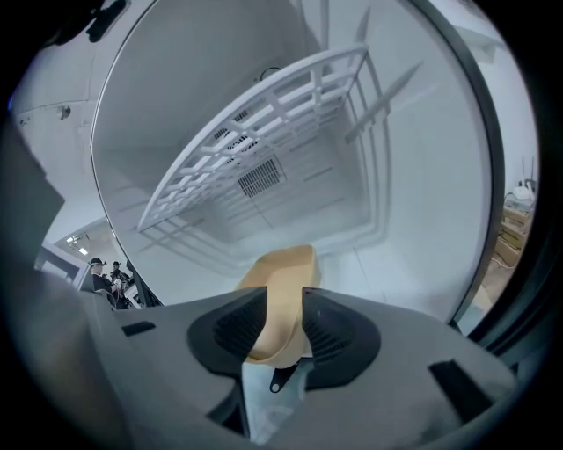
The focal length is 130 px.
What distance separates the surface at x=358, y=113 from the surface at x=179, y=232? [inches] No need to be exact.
14 in.
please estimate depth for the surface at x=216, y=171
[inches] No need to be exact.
6 in.
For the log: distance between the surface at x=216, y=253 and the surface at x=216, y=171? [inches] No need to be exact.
9 in.
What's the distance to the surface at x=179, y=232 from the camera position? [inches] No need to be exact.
9 in.
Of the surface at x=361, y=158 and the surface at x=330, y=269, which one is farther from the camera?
The surface at x=330, y=269.
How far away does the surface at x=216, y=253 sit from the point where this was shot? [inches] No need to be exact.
12 in.
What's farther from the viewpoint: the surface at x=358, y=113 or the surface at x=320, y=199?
The surface at x=320, y=199.
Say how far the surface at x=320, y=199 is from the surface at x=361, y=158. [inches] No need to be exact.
4 in.
